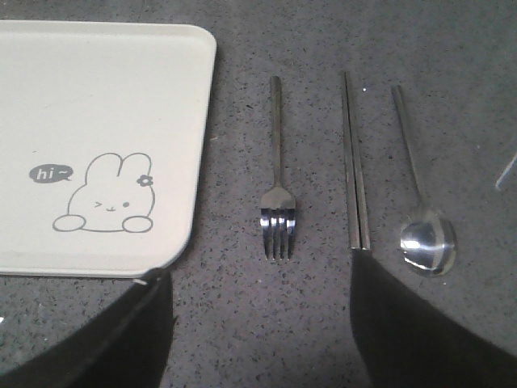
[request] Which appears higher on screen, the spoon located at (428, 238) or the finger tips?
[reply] The spoon located at (428, 238) is higher in the image.
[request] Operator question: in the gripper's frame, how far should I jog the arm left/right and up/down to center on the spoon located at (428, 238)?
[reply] Aligning the claw with the spoon located at (428, 238) in the gripper's frame takes 11.3 centimeters right and 5.8 centimeters down.
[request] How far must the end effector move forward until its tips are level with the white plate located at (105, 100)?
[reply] In the pointing direction, the distance still to close between the jaws and the white plate located at (105, 100) is 25.4 centimeters.
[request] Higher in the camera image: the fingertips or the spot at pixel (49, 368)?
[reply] In the camera image, the fingertips appear higher than the spot at pixel (49, 368).
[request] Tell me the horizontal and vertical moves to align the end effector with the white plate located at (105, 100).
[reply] To face the white plate located at (105, 100) head-on, the hand should translate 13.6 centimeters left and 1.7 centimeters up.
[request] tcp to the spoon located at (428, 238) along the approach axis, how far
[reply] Counting only the direction the gripper points, the spoon located at (428, 238) is ahead of the jaw tips by 14.5 centimeters.
